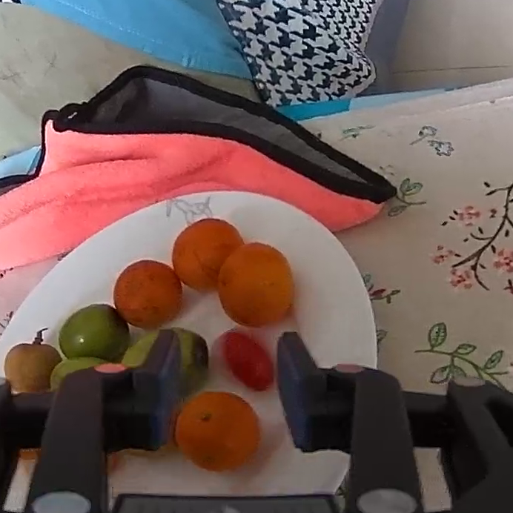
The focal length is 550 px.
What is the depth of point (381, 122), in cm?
28.6
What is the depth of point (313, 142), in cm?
28.6
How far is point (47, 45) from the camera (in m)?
0.370
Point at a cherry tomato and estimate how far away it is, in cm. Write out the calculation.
Location: (250, 359)
Edge pixels: (224, 334), (271, 386)
Apparent span = sqrt((271 - 224)**2 + (386 - 334)**2) = 70 px
Real span ~ 2.8 cm
Distance = focal length * real span / apparent span = 550 * 2.8 / 70 = 22.0 cm
